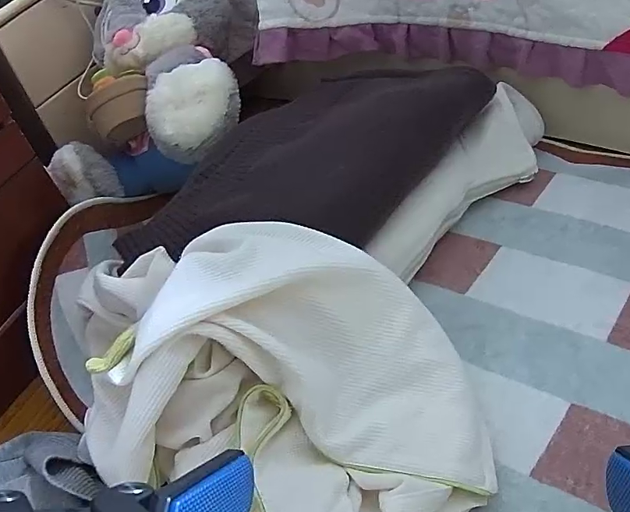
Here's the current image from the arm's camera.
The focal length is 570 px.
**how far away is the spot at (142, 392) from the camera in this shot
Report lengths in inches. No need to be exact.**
14 in.

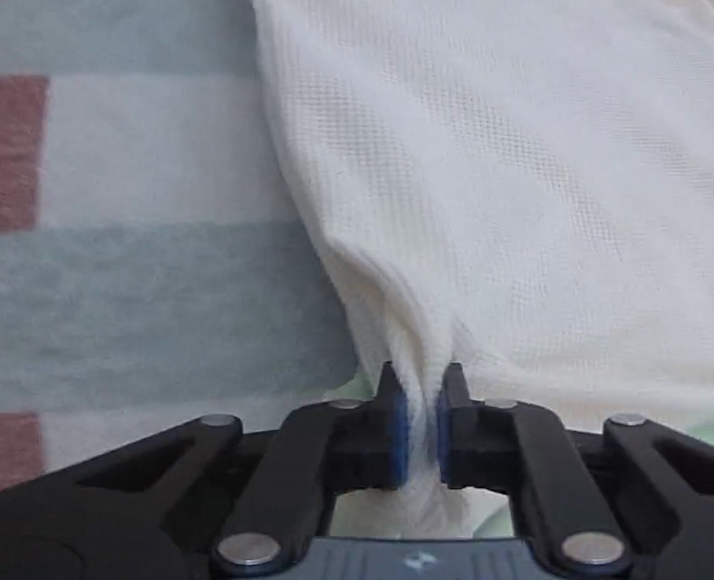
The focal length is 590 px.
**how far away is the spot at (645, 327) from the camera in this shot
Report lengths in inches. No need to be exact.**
9 in.

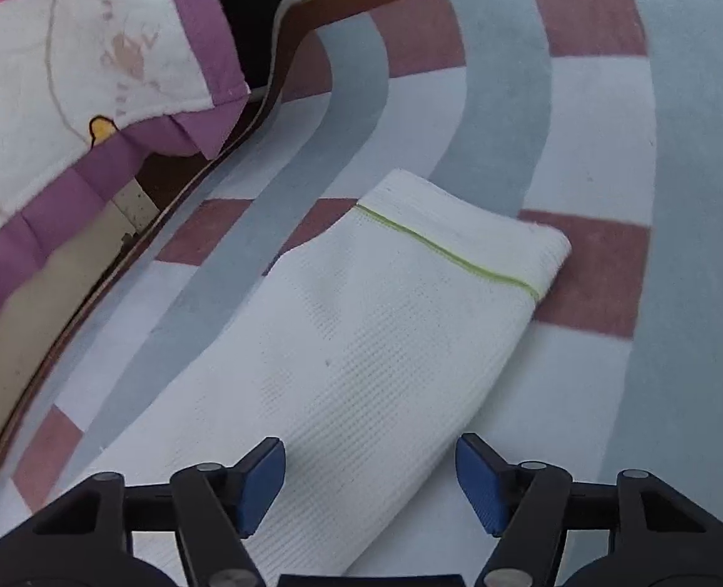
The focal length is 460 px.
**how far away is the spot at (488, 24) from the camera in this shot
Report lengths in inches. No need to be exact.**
11 in.

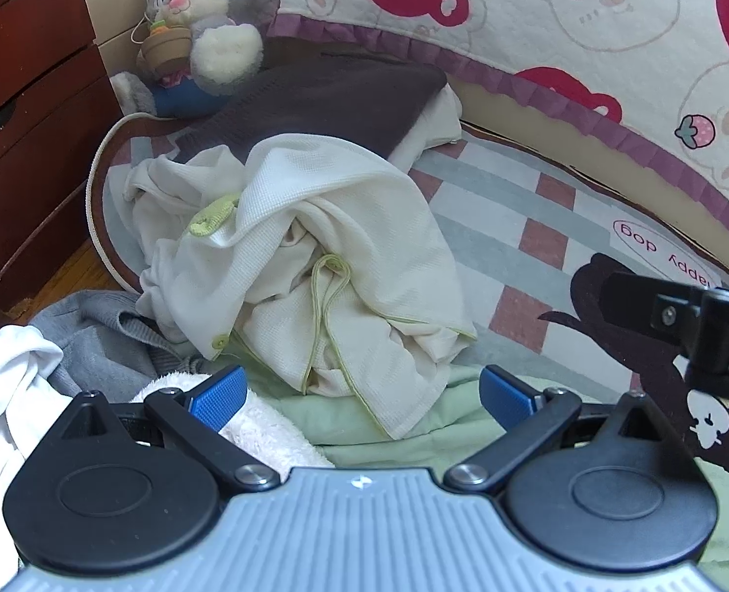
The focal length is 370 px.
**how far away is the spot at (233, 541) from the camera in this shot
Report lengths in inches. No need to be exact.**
2 in.

